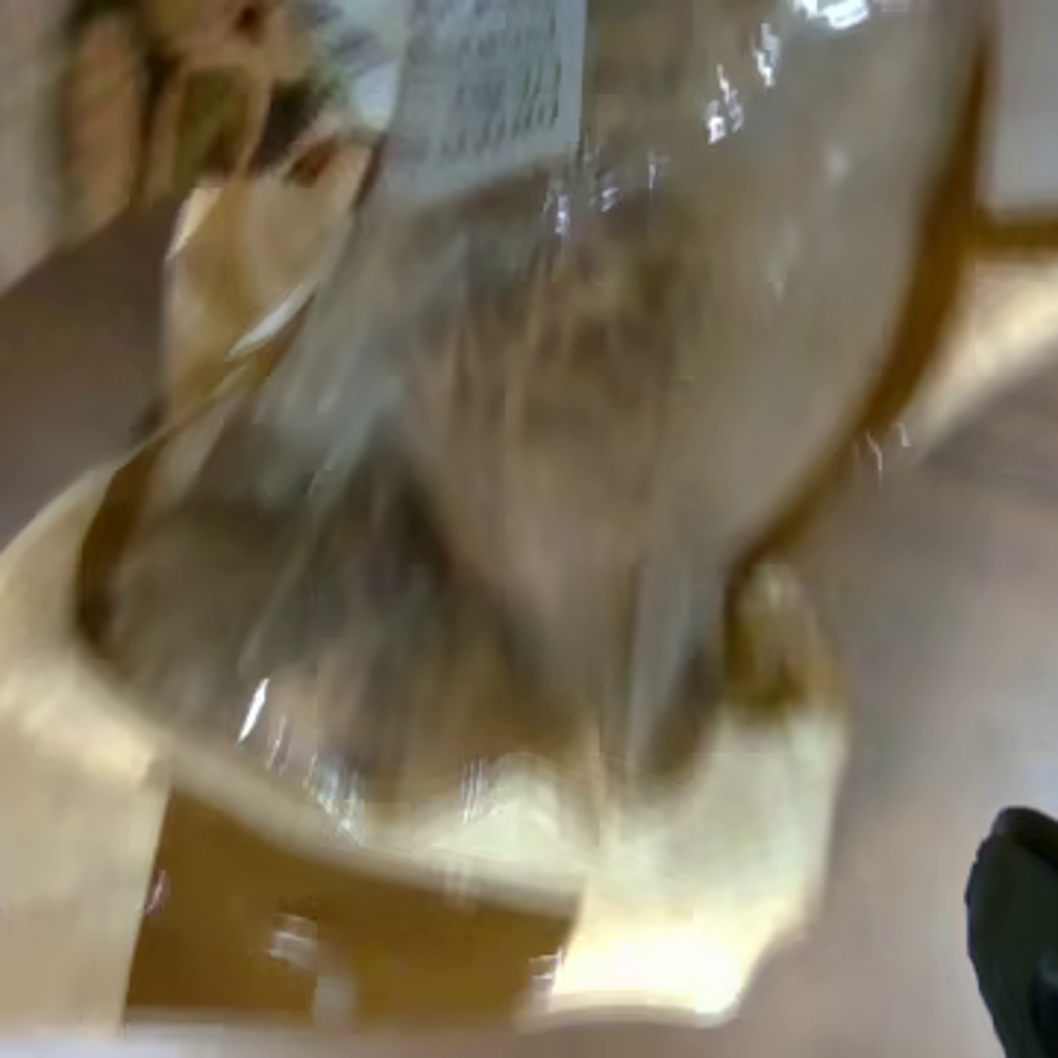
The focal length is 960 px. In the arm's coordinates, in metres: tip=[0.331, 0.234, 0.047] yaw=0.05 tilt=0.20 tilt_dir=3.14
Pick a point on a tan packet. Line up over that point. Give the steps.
Tan packet: at (536, 530)
Going straight down, the gripper lands at: (567, 630)
Error right in the picture ≈ -0.005 m
Error up in the picture ≈ 0.015 m
Picture right, in the arm's axes = (cos(yaw), sin(yaw)) = (cos(0.05), sin(0.05)) = (0.999, 0.050)
Picture up, in the arm's axes = (-sin(yaw), cos(yaw)) = (-0.050, 0.999)
Move = error right × picture right + error up × picture up = -0.005 × (0.999, 0.050) + 0.015 × (-0.050, 0.999) = (-0.006, 0.015) m
Goal = tip + move = (0.331, 0.234) + (-0.006, 0.015) = (0.325, 0.249) m
Length of the move = √((-0.006)² + 0.015²) = 0.016 m
Lined up to begin with (within 0.02 m)? 0.016 < 0.02, so yes
